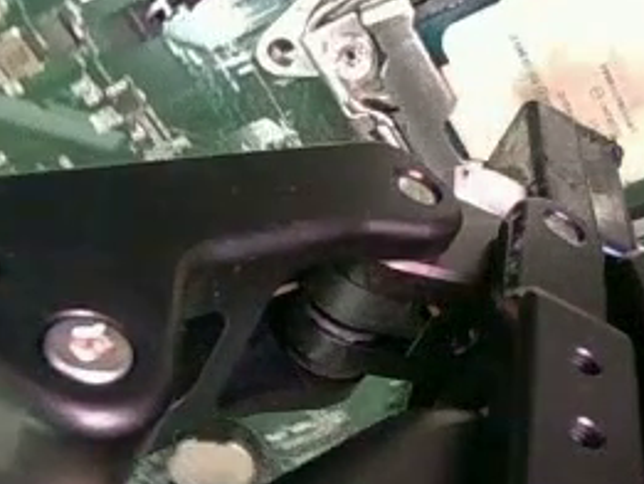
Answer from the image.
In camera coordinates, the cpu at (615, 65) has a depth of 168 mm.
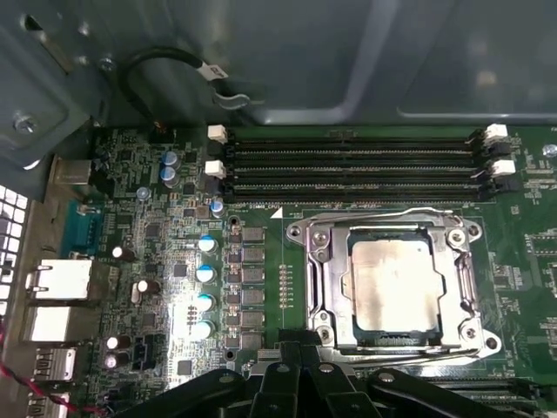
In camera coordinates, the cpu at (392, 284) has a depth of 169 mm.
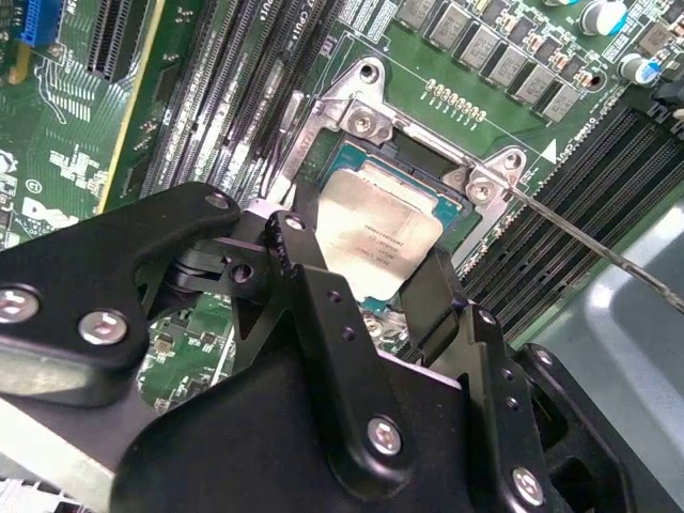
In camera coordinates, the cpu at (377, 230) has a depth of 144 mm.
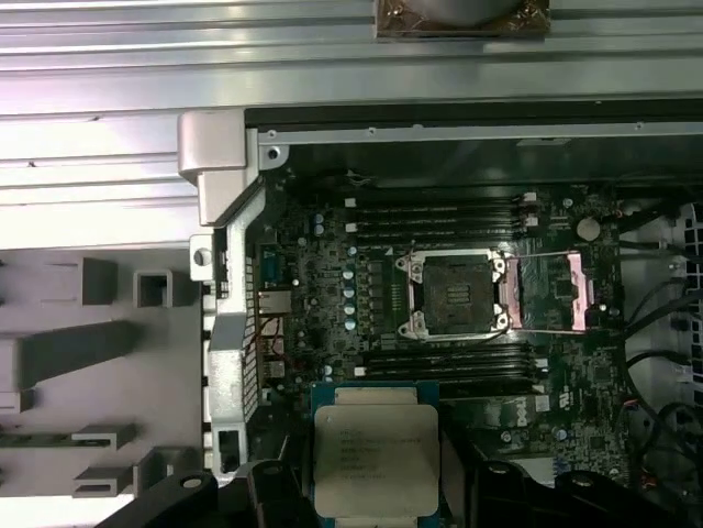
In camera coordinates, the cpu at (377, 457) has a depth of 149 mm.
